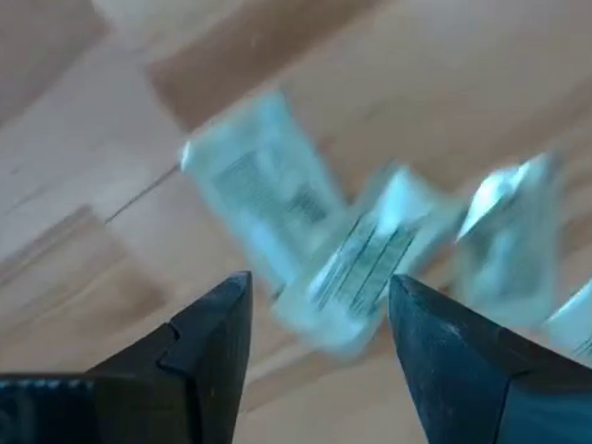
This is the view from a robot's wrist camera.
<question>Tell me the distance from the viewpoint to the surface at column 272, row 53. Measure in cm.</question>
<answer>11.3 centimetres</answer>
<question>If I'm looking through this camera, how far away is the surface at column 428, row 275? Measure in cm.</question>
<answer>13.6 centimetres</answer>
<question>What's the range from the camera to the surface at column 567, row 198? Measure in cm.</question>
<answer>12.9 centimetres</answer>
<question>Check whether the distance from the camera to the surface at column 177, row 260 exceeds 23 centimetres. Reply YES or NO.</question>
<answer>NO</answer>
